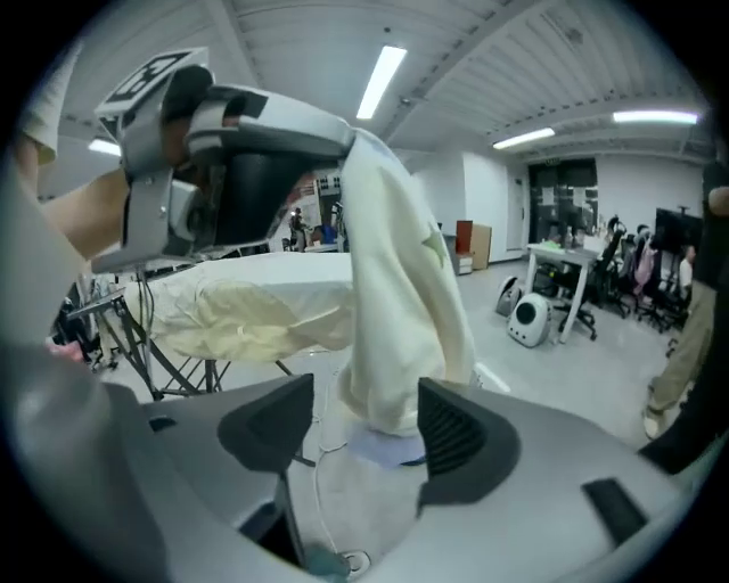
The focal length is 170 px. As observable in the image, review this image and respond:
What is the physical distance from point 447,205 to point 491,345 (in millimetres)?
3243

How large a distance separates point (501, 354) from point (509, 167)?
14.800 ft

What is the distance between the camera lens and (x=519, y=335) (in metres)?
1.109

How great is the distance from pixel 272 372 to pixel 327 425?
637 millimetres

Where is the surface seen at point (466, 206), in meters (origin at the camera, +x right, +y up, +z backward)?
(1.906, 1.681, -2.855)

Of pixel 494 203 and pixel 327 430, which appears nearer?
pixel 327 430

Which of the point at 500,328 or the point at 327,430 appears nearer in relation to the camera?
the point at 327,430

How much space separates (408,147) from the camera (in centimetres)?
300.9

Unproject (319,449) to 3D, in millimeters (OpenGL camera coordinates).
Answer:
(-237, -766, -654)

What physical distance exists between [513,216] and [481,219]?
4.299ft

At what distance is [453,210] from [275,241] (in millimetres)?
3689

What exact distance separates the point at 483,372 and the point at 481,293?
1534 mm

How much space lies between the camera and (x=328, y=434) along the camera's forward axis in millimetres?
726

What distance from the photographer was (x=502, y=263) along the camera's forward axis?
11.695 feet

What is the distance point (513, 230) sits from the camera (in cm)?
340.9

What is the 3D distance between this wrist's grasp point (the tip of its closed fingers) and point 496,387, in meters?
1.207

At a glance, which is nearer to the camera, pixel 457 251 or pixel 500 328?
pixel 500 328

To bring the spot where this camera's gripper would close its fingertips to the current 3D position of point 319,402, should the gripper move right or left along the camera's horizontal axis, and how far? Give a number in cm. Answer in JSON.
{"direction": "left", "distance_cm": 28.3}

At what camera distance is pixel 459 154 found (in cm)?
255.0

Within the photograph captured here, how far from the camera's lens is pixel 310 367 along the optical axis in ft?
3.923

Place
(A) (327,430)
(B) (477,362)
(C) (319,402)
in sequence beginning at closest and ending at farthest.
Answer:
1. (A) (327,430)
2. (C) (319,402)
3. (B) (477,362)

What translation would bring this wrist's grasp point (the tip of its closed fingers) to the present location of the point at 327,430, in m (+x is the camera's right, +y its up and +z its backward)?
(-0.205, -0.668, -0.638)

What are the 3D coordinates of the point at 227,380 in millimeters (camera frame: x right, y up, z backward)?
(-1107, -690, -1041)

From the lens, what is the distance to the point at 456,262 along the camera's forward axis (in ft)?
9.609

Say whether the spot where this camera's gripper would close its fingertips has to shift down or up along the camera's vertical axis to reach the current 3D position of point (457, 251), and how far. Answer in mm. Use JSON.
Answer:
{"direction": "up", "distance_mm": 930}

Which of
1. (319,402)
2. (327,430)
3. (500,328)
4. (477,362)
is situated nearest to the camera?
(327,430)

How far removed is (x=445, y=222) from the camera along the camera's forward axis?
11.446ft
